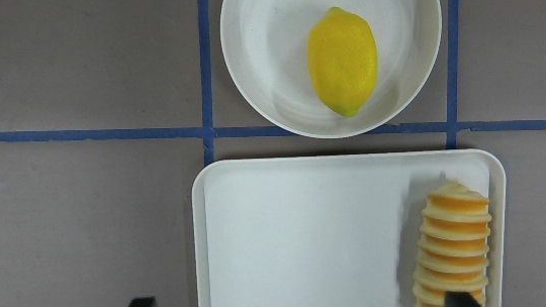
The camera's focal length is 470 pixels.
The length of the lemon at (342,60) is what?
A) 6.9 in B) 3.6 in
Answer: B) 3.6 in
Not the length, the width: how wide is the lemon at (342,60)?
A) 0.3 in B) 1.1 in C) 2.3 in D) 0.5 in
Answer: C) 2.3 in
